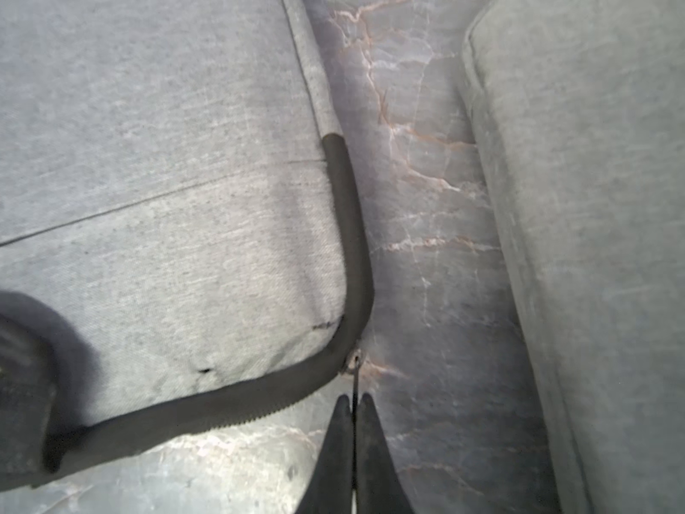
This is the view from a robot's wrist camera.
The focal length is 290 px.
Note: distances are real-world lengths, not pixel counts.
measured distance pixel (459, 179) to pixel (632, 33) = 6.6cm
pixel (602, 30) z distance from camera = 9.4cm
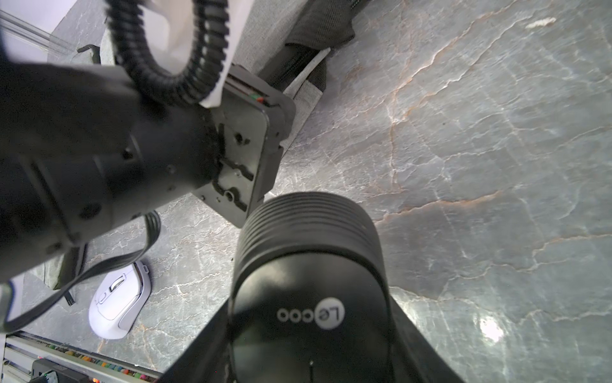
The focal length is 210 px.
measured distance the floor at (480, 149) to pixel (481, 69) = 5.0cm
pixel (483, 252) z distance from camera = 13.2cm
